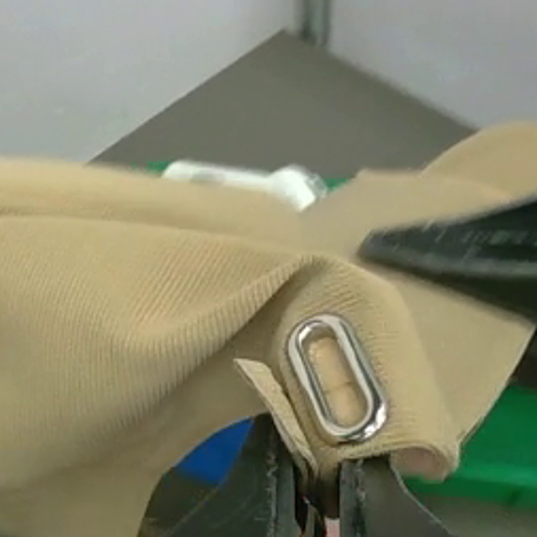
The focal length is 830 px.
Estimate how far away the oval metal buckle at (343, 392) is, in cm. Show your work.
Actual size ≈ 2.0 cm
Endpoints: (310, 320), (365, 439)
Apparent size = √((365 − 310)² + (439 − 320)²) = 131 px
Distance = focal length × actual size / apparent size = 830 × 2.0 / 131 = 12.7 cm
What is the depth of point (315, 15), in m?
0.89
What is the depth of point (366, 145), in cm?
79.1
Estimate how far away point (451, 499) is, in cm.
57.6
